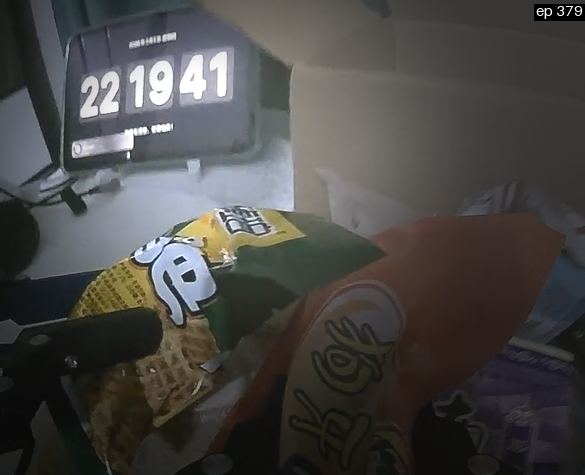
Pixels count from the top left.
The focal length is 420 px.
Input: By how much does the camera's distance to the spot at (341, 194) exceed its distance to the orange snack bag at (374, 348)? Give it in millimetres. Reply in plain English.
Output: Relative to the orange snack bag at (374, 348), the spot at (341, 194) is further back by 155mm.
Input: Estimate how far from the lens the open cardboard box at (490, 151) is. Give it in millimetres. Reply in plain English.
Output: The range from the camera to the open cardboard box at (490, 151) is 197mm.
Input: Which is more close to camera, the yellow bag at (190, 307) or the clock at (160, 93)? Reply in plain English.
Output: Of the two, the yellow bag at (190, 307) and the clock at (160, 93), the one nearest the camera is the yellow bag.
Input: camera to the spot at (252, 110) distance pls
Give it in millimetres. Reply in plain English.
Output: The depth of the spot at (252, 110) is 404mm.
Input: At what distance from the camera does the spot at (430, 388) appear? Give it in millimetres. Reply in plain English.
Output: Along the camera's viewing axis, the spot at (430, 388) is 94mm out.
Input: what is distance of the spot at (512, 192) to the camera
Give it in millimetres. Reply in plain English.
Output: Looking through the camera, the spot at (512, 192) is about 141mm away.
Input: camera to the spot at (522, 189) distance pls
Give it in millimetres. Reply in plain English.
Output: The spot at (522, 189) has a depth from the camera of 141mm.
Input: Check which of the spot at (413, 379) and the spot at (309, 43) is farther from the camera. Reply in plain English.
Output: Between the spot at (309, 43) and the spot at (413, 379), the one that lies farther from the camera is the spot at (309, 43).
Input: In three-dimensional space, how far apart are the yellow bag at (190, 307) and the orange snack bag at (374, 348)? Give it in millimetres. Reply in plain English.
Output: The 3D distance between the yellow bag at (190, 307) and the orange snack bag at (374, 348) comes to 69mm.
